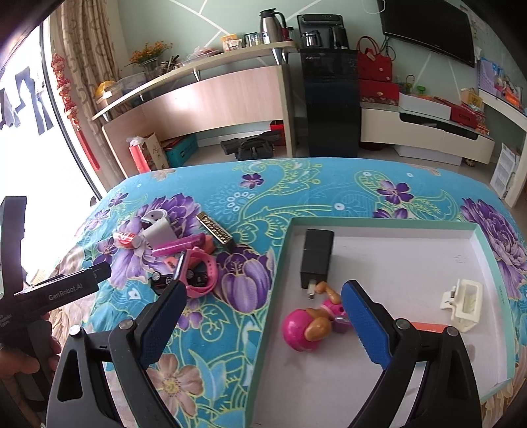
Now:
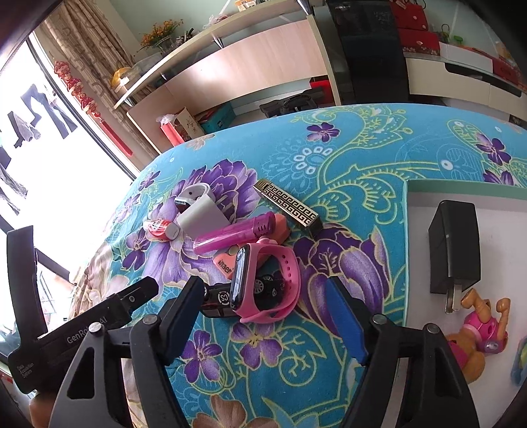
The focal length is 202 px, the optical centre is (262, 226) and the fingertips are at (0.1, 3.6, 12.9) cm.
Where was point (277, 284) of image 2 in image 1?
[202, 275]
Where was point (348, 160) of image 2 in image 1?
[263, 203]
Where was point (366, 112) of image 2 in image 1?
[289, 166]
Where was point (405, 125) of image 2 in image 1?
[316, 177]
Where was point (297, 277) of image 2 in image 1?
[216, 274]
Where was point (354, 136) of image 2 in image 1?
[273, 185]
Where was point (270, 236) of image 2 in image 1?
[200, 247]
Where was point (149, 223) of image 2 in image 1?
[118, 234]
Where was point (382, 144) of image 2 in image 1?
[291, 192]
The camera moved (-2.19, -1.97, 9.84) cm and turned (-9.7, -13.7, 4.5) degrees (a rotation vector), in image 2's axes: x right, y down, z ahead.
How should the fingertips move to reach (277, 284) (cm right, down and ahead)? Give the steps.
Match in image 1: (202, 275)
Lens distortion: too large to triangulate
Depth ≈ 13.4 cm
Right of the camera ≈ 1.0 cm
Down from the camera ≈ 4.0 cm
Offset = (right, down, depth) - fingertips = (1.0, 4.0, 13.4) - (0.1, 3.6, 12.9) = (0.9, 0.4, 0.5) cm
If I closed now, would that point be between the fingertips? yes
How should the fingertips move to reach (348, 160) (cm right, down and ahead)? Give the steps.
Match in image 1: (263, 203)
Lens distortion: too large to triangulate
Depth ≈ 19.1 cm
Right of the camera ≈ 9.1 cm
Down from the camera ≈ -7.0 cm
Offset = (right, down, depth) - fingertips = (9.1, -7.0, 19.1) - (0.1, 3.6, 12.9) = (9.0, -10.6, 6.2) cm
If I closed now, would that point be between the fingertips? no
